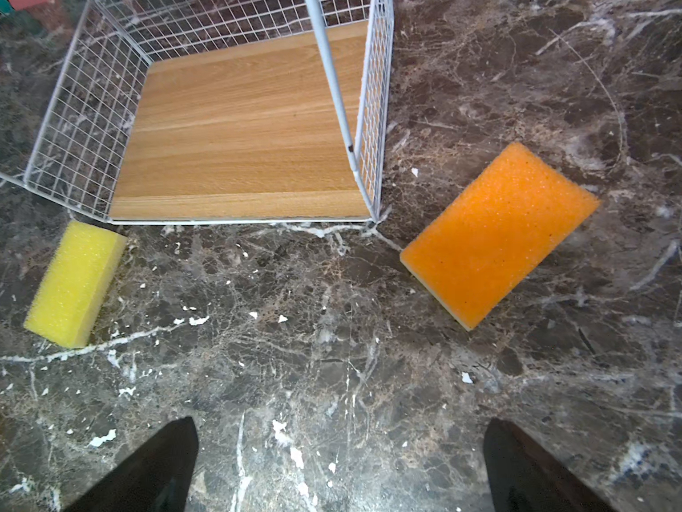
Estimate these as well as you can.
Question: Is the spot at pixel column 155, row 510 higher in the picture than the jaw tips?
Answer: No.

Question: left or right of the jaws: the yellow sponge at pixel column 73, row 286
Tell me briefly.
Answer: Looks like left.

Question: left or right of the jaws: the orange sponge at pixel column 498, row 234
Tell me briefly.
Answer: Looks like right.

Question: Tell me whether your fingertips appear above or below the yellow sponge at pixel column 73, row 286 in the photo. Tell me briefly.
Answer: In the photo, the fingertips are below the yellow sponge at pixel column 73, row 286.

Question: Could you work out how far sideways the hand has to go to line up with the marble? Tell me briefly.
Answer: Just about 0.3cm to the left.

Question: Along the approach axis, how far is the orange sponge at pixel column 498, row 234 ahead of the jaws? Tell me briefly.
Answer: 13.4cm in the pointing direction.

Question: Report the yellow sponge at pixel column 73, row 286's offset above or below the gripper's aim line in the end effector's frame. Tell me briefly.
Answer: The gripper should go 6.8cm down.

